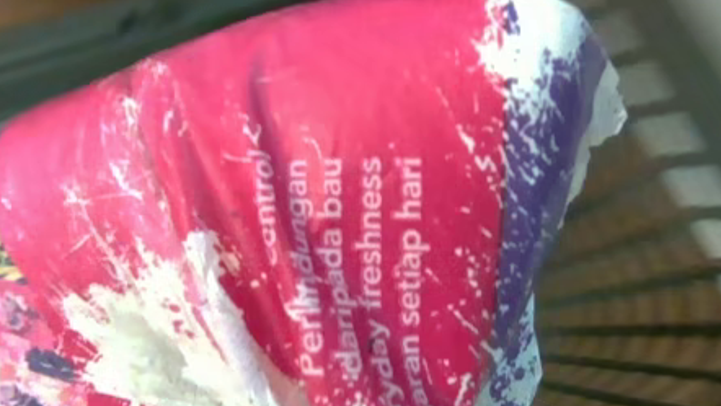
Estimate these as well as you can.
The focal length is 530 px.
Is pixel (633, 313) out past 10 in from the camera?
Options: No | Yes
Yes
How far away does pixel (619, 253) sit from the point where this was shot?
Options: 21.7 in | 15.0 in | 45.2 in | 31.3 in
15.0 in
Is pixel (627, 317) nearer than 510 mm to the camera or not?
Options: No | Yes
Yes
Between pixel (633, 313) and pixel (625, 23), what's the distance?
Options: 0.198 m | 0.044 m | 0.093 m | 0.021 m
0.198 m
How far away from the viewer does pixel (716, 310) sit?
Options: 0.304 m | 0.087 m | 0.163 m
0.304 m
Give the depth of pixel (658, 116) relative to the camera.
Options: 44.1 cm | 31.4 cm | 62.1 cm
31.4 cm
